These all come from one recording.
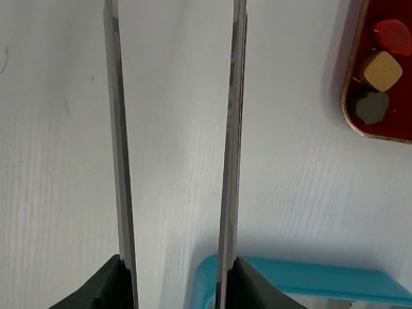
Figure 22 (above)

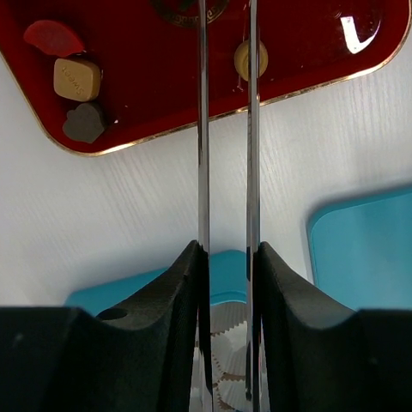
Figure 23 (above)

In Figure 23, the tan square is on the left.
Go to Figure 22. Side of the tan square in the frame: right.
